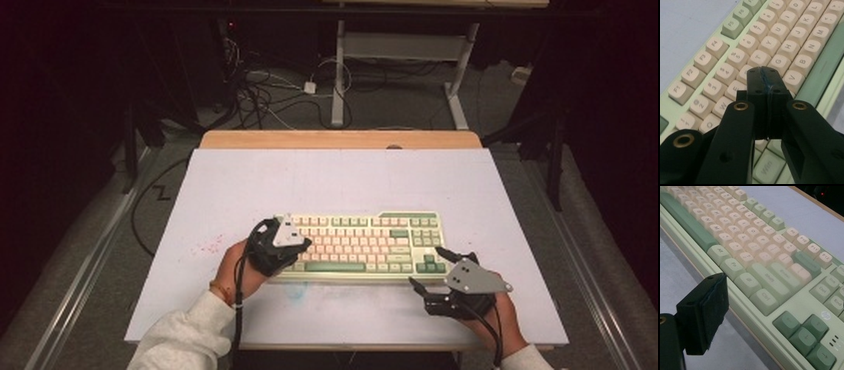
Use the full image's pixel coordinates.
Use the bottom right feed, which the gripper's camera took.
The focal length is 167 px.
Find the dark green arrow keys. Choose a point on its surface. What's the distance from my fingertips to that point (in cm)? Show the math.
Where the fingertips would meet: pixel (786, 287), depth ≈ 11.2 cm
Dark green arrow keys: pixel (805, 333), depth ≈ 13.6 cm
Forward = object depth − fingertip depth = 13.6 − 11.2 = 2.4 cm
Right of the fingertips ≈ 1.7 cm
Down from the fingertips ≈ 3.9 cm
Straight-line distance = √(forward² + right² + down²) = √(2.4² + 1.7² + 3.9²) = 4.9 cm
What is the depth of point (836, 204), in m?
1.689
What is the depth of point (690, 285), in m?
0.168
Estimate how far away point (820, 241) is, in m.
0.315
